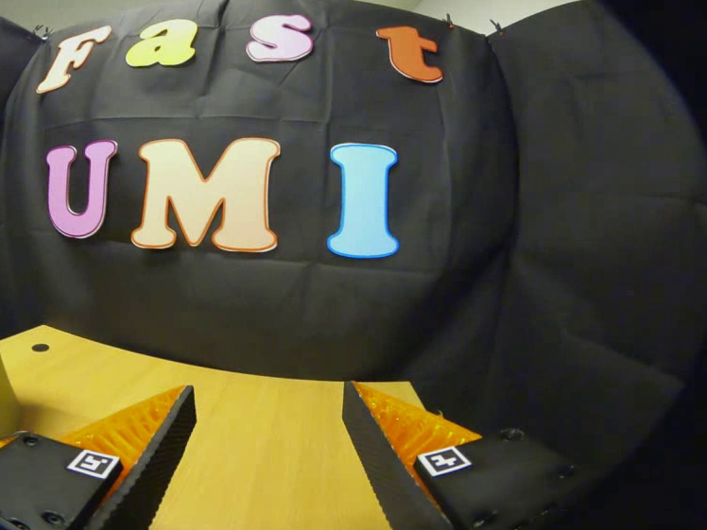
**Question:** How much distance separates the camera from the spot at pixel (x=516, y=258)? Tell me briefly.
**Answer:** 70.6 cm, roughly.

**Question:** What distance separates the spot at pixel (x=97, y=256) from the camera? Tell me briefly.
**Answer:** The depth is 57.4 cm.

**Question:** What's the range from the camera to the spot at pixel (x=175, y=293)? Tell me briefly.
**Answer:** About 61.5 cm from the camera.

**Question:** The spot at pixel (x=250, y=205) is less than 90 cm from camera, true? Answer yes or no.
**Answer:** Yes.

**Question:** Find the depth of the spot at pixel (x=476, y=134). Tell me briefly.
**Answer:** 67.4 cm, roughly.

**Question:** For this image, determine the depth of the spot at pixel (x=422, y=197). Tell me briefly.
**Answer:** Close to 68.0 cm.

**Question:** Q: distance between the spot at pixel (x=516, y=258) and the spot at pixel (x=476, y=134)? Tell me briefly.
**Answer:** About 34.7 cm, straight-line.

